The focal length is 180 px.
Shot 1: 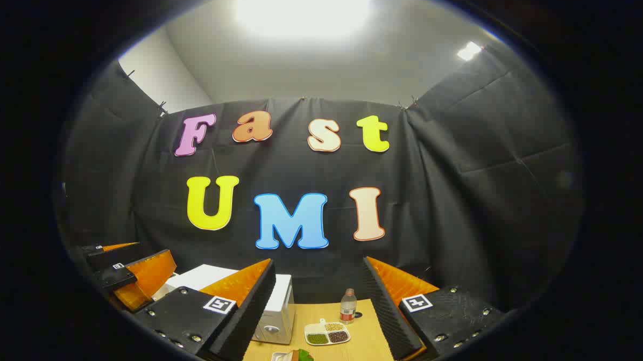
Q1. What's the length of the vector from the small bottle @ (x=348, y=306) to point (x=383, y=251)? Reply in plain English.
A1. The distance is about 39.9 cm.

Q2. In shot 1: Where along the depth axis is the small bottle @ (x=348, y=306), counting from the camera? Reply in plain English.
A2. Looks like 45.5 cm.

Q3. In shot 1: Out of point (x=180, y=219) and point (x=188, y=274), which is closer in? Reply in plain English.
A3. I'd say point (x=188, y=274).

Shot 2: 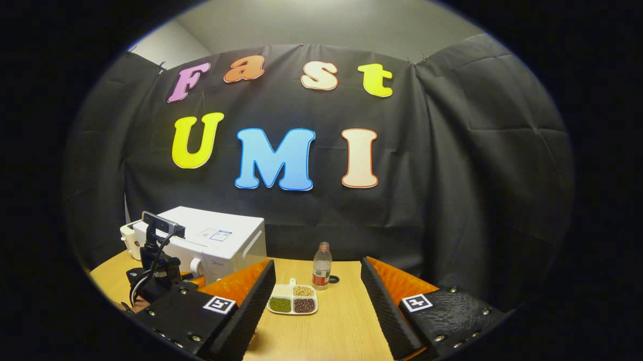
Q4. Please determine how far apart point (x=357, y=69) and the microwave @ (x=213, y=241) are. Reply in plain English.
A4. My estimate is 107.0 cm.

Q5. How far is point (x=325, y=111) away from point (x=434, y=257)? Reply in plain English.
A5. About 91.3 cm apart.

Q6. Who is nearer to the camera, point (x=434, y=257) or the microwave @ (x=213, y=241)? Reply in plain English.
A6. The microwave @ (x=213, y=241) is the nearer one.

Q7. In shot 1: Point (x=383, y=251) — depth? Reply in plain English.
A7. The camera is 77.2 cm from point (x=383, y=251).

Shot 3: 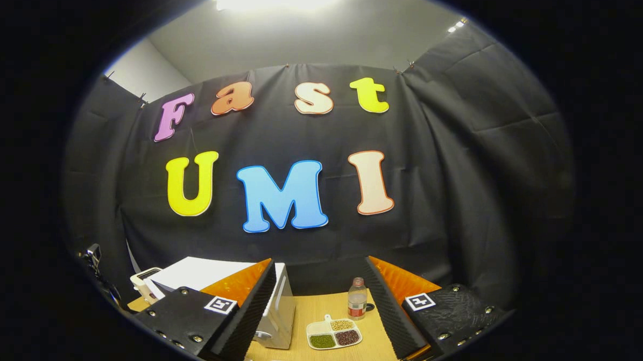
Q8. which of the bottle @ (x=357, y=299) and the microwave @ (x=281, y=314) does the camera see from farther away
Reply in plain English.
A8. That's the bottle.

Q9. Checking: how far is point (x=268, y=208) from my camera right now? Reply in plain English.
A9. It's roughly 64.8 cm from the lens.

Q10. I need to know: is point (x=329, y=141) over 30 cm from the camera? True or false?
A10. True

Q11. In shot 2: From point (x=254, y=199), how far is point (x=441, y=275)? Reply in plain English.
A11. ~95.6 cm

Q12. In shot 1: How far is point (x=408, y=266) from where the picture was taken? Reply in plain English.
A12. 71.6 cm or so.

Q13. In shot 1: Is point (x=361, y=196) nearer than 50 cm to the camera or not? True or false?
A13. False

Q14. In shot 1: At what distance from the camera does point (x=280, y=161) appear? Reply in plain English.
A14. That's 84.5 cm.

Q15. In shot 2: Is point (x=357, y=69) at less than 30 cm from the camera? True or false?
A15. False

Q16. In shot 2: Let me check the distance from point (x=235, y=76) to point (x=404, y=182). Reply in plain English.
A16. ~104.0 cm

